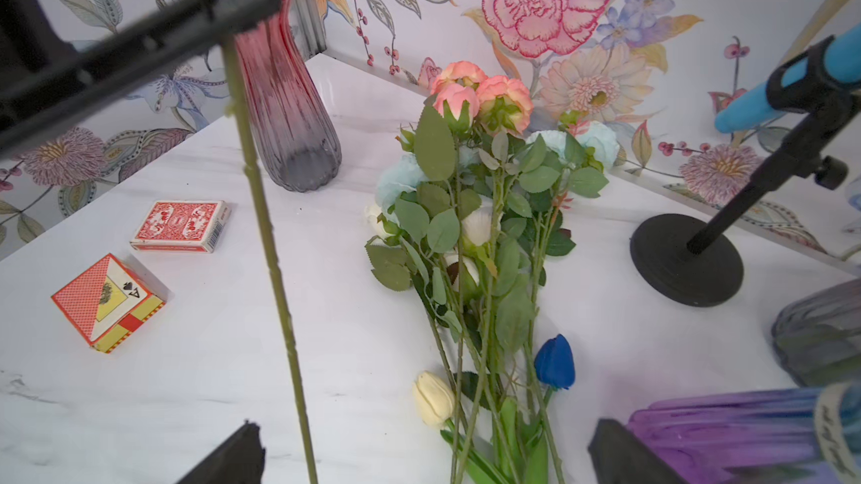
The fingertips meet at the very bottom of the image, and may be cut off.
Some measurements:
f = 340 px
> What lateral offset separates the orange-and-yellow card box at (107,303) from the gripper's fingertips? I need it in cm. Tell me briefly.
Best guess: 33.7 centimeters left.
> Along the approach direction, how far is the orange-and-yellow card box at (107,303) past the fingertips? I need it in cm. Tell me briefly.
Looks like 23.0 centimeters.
> Compute the lateral displacement of the red card box at (180,226) from the center of the fingertips. I need it in cm. Tell me briefly.
Maybe 30.2 centimeters left.
> Still short of the red card box at (180,226) after the jaws advance 70 centimeters straight ahead?
No.
